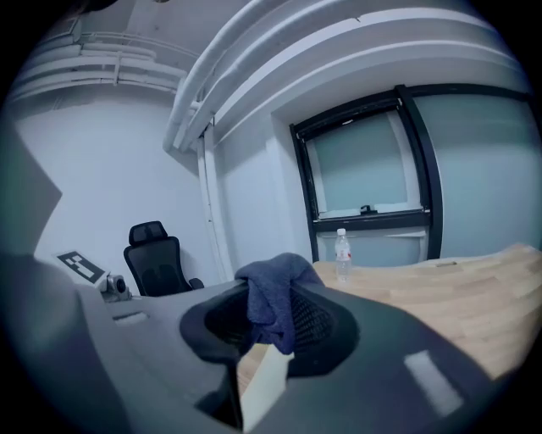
1. Need depth of the point at (243, 208) from the camera. Answer in centimeters. Number only.
118.2
2. Need depth of the point at (286, 264) from the camera. Answer in centimeters. Number only.
10.2
3. Need depth of the point at (373, 252) from the camera. Answer in centimeters. Number only.
80.7
4. Need depth of the point at (157, 208) from the camera. Answer in centimeters. Number only.
108.9
5. Need depth of the point at (220, 268) from the camera. Answer in centimeters. Number only.
119.6
